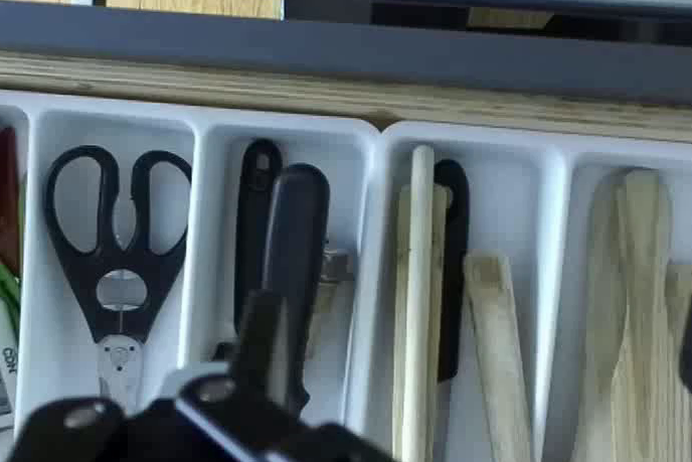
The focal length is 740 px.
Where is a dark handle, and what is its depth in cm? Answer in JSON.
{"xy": [299, 208], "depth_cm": 36.3}
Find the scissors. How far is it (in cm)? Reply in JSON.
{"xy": [120, 327], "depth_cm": 40.7}
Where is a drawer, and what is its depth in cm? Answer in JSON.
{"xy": [383, 75], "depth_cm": 33.4}
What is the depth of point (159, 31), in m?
0.338
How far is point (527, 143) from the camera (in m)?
0.361
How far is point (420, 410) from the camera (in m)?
0.367
